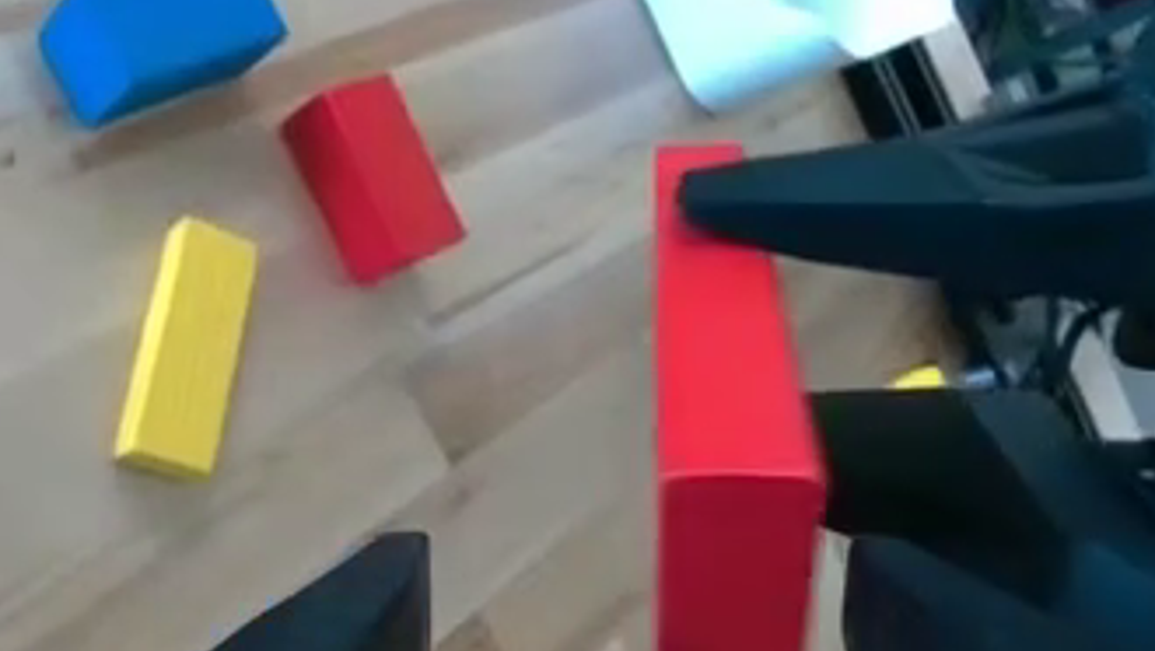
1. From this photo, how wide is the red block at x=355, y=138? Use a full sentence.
The estimated width of the red block at x=355, y=138 is 41mm.
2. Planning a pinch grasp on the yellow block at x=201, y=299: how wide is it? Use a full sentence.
Side to side, the width of the yellow block at x=201, y=299 is about 27mm.
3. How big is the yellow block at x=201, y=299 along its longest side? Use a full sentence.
At full length, the yellow block at x=201, y=299 measures close to 75mm.
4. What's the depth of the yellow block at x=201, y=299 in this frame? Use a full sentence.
In camera coordinates, the yellow block at x=201, y=299 has a depth of 328mm.
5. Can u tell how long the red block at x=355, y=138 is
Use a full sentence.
The longest side of the red block at x=355, y=138 is approximately 59mm.
